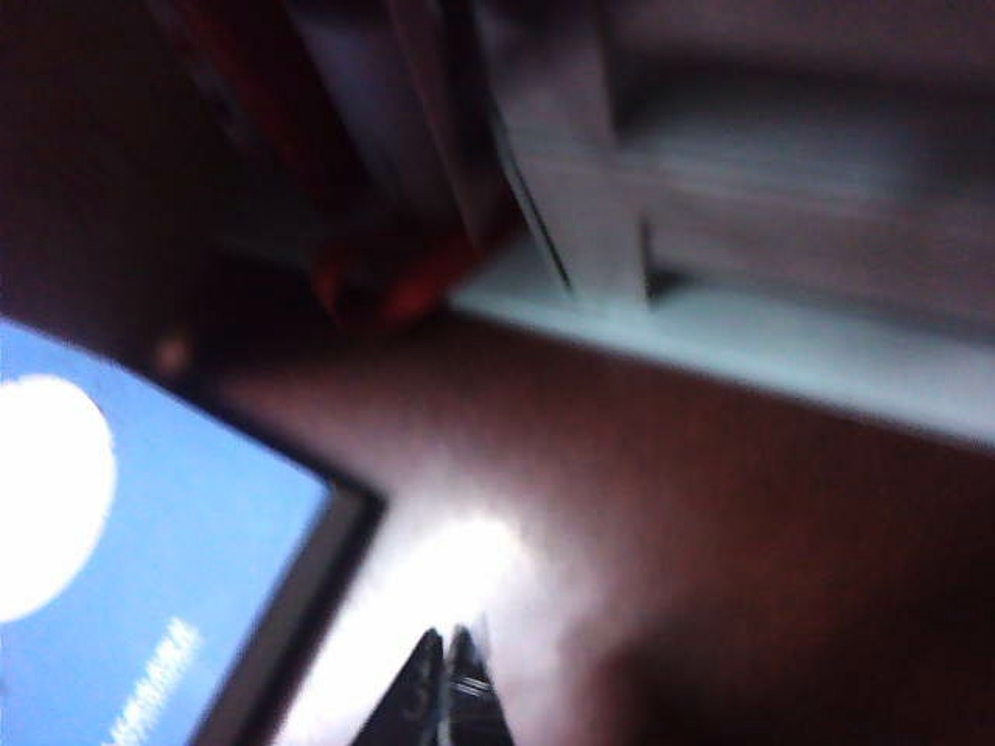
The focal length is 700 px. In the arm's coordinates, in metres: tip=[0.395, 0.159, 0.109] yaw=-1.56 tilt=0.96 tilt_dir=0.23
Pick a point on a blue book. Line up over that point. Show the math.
Blue book: at (174, 552)
Where the gripper would land: (544, 649)
Gap right in the picture: about -0.081 m
Gap up in the picture: about 0.018 m
Picture right, in the arm's axes = (cos(yaw), sin(yaw)) = (cos(-1.56), sin(-1.56)) = (0.011, -1.000)
Picture up, in the arm's axes = (-sin(yaw), cos(yaw)) = (1.000, 0.011)
Move = gap right * picture right + gap up * picture up = -0.081 * (0.011, -1.000) + 0.018 * (1.000, 0.011) = (0.017, 0.081) m
Target = tip + move = (0.395, 0.159) + (0.017, 0.081) = (0.412, 0.240) m
Distance to move = sqrt(0.017^2 + 0.081^2) = 0.083 m
Lined up to begin with (within 0.02 m)? 0.083 >= 0.02, so no
